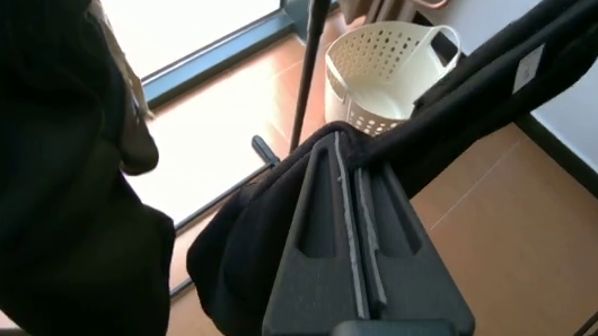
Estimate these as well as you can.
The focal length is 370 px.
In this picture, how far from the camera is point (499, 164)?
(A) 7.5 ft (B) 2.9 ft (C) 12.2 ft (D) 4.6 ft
(D)
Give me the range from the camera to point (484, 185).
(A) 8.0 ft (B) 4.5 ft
(B)
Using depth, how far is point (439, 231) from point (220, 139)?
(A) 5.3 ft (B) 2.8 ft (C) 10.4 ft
(B)
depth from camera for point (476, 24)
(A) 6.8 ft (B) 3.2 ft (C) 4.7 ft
(C)
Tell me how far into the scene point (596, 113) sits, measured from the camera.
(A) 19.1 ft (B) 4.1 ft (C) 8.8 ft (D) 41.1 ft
(B)
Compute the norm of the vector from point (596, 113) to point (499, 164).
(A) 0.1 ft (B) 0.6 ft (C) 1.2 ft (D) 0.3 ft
(C)
